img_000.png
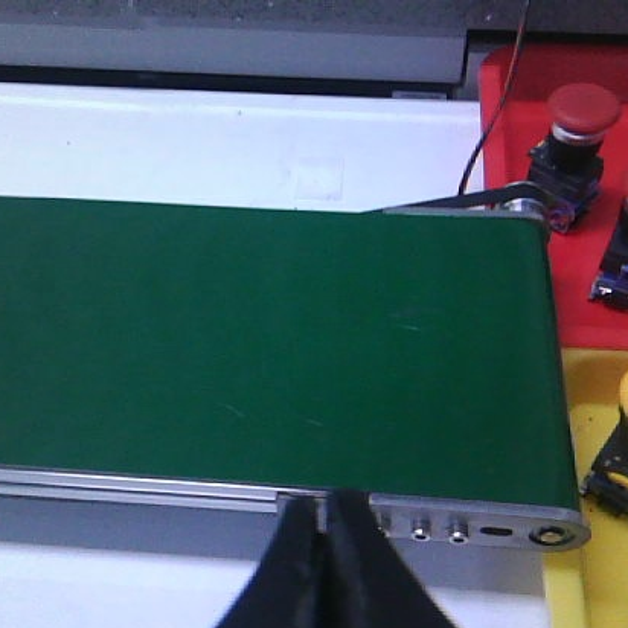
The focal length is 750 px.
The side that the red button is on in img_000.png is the right.
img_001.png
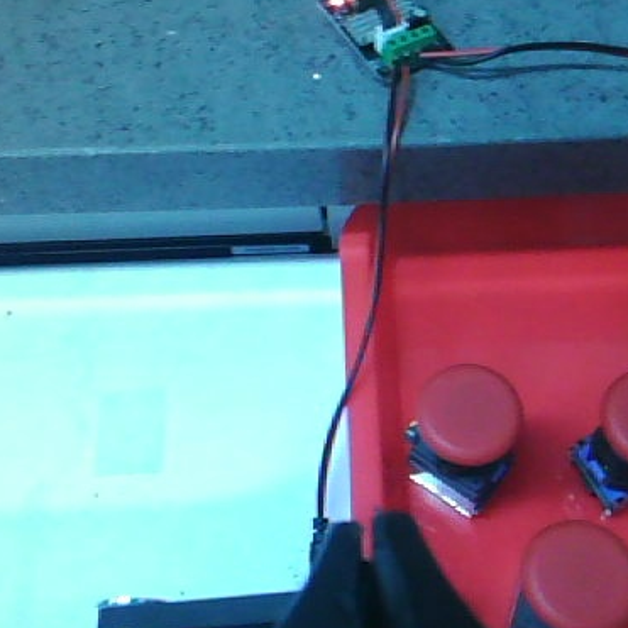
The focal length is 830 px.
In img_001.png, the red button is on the right.
